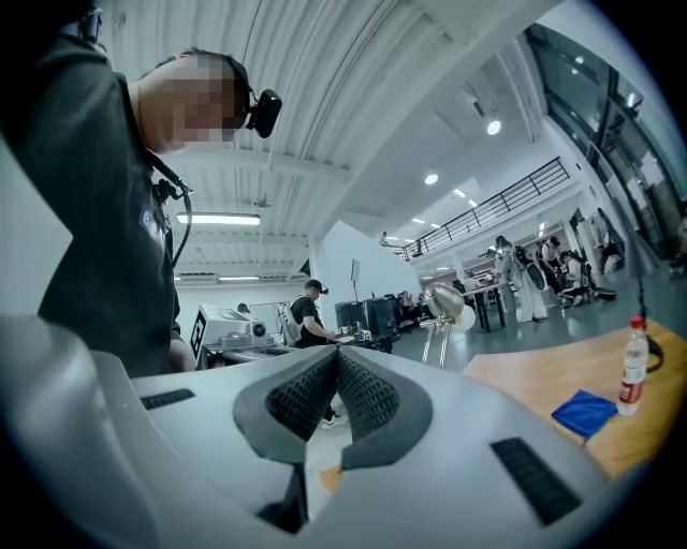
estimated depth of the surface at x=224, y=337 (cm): 16
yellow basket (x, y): not in frame
